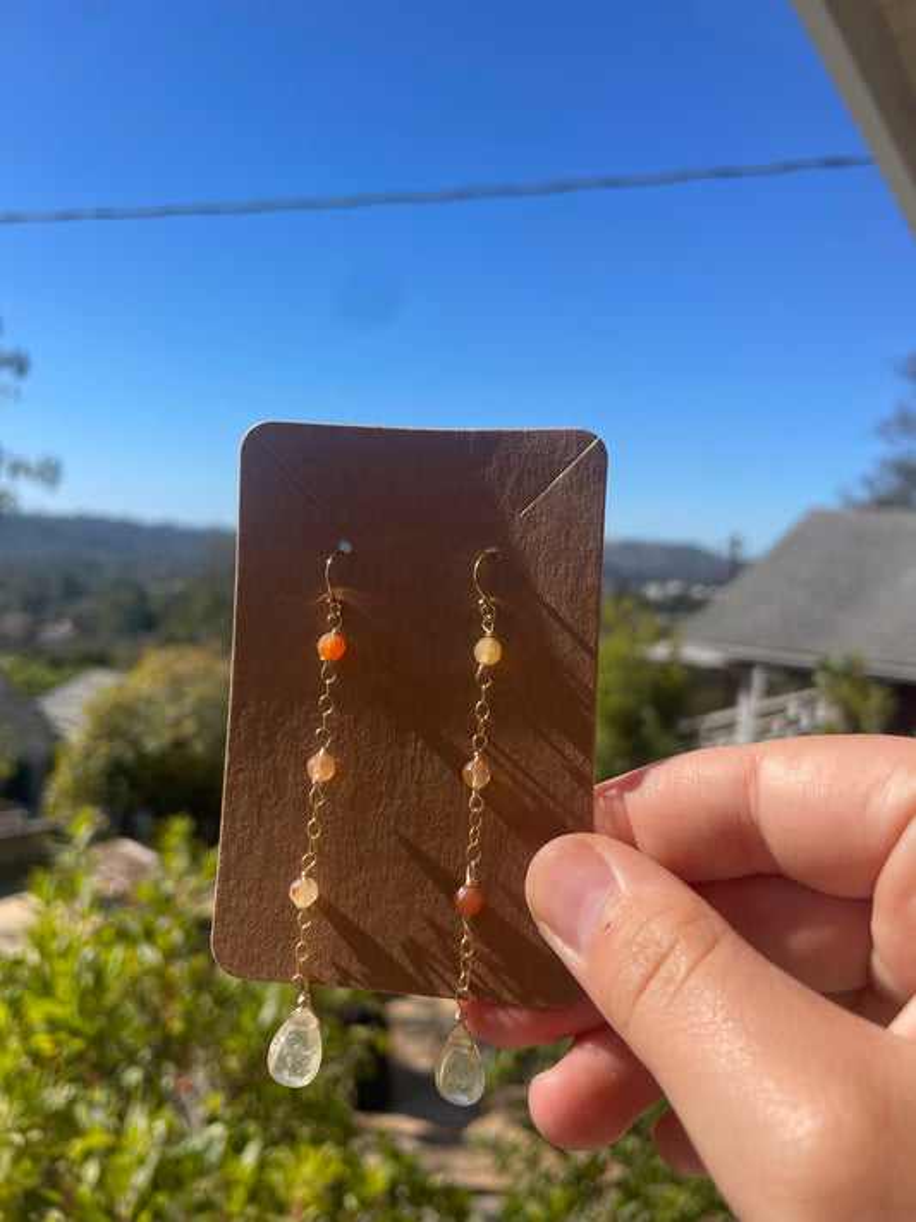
- the dangle earring near <471, 898> span (centimetres): 8.8
- measured distance the brown cardboard earring card near <409, 696> to the gold chain near <473, 818> (centimetres): 2.3
- the brown cardboard earring card - width (centimetres): 6.0
- the pale teardrop stone near <296, 1050> / the brown cardboard earring card larger: brown cardboard earring card
